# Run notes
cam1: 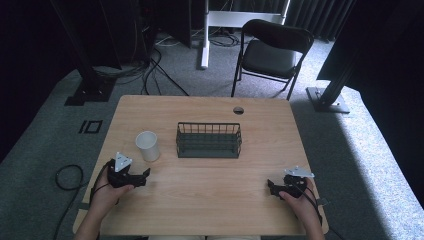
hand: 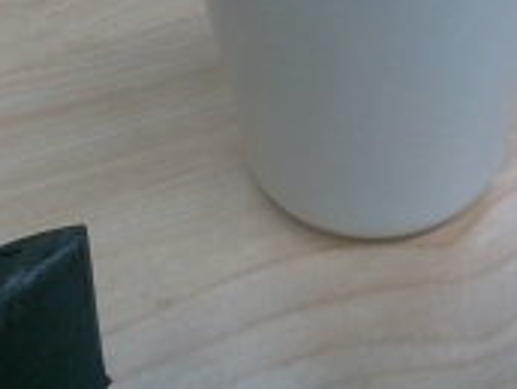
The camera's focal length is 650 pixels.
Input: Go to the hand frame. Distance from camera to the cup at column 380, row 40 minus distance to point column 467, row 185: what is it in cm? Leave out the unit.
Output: -3.8
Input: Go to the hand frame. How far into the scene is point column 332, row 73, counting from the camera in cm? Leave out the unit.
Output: 11.9
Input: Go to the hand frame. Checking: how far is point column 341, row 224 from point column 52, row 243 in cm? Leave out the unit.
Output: 8.1
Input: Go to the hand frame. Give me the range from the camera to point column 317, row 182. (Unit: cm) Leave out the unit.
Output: 14.4
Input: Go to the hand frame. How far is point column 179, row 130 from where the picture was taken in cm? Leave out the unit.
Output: 19.3
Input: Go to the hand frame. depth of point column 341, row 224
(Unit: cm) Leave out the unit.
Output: 15.4
